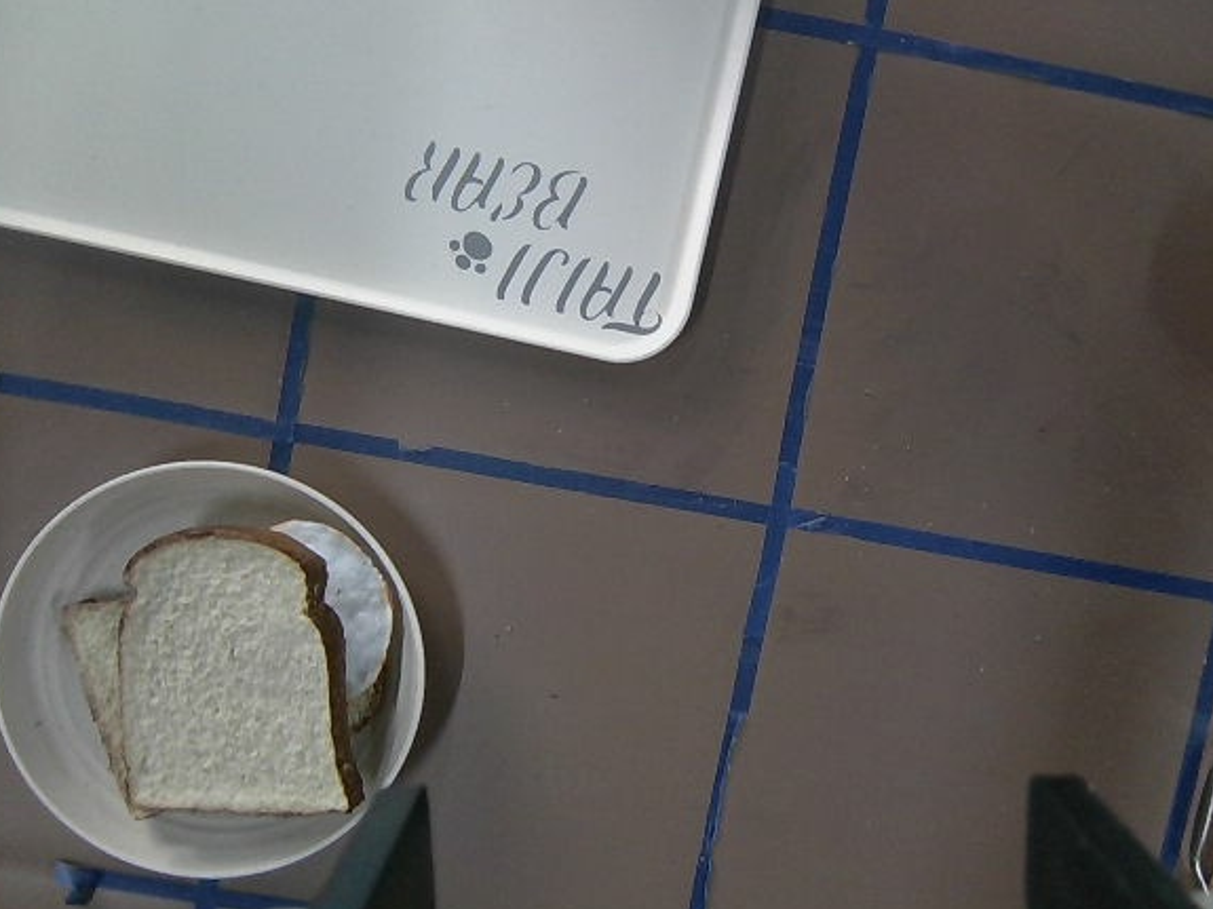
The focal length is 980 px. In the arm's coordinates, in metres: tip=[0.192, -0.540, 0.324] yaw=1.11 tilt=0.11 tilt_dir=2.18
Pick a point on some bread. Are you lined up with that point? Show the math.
Bread: at (235, 724)
Spot straight below the gripper: (646, 568)
Offset right in the picture ≈ -0.187 m
Offset up in the picture ≈ -0.060 m
Picture right, in the arm's axes = (cos(yaw), sin(yaw)) = (cos(1.11), sin(1.11)) = (0.445, 0.896)
Picture up, in the arm's axes = (-sin(yaw), cos(yaw)) = (-0.896, 0.445)
Move = offset right · picture right + offset up · picture up = -0.187 · (0.445, 0.896) + (-0.060) · (-0.896, 0.445) = (-0.029, -0.194) m
Target = tip + move = (0.192, -0.540) + (-0.029, -0.194) = (0.163, -0.734) m
Length of the move = √((-0.029)² + (-0.194)²) = 0.196 m
Lined up (within 0.02 m)? 0.196 ≥ 0.02, so no
